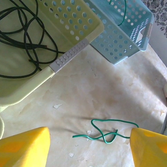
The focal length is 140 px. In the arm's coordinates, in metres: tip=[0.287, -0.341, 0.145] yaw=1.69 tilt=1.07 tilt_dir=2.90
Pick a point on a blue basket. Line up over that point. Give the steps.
Blue basket: at (126, 42)
Spot straight below the gripper: (38, 147)
Gap right in the image ≈ 0.117 m
Gap up in the image ≈ 0.195 m
Image right, in the arm's axes = (cos(yaw), sin(yaw)) = (cos(1.69), sin(1.69)) = (-0.119, 0.993)
Image up, in the arm's axes = (-sin(yaw), cos(yaw)) = (-0.993, -0.119)
Move = gap right * image right + gap up * image up = 0.117 * (-0.119, 0.993) + 0.195 * (-0.993, -0.119) = (-0.208, 0.093) m
New position = tip + move = (0.287, -0.341) + (-0.208, 0.093) = (0.079, -0.248) m
Distance to move = sqrt((-0.208)^2 + 0.093^2) = 0.228 m
Lined up to begin with (within 0.02 m)? 0.228 >= 0.02, so no
